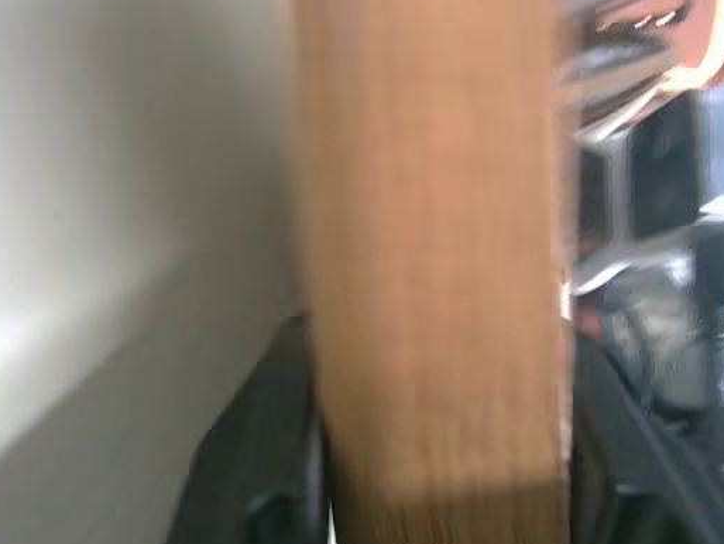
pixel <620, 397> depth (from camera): 6 centimeters
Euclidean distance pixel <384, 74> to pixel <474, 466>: 4 centimeters
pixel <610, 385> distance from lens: 7 centimeters
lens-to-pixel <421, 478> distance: 6 centimeters
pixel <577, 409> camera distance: 6 centimeters
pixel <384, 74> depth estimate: 6 centimeters
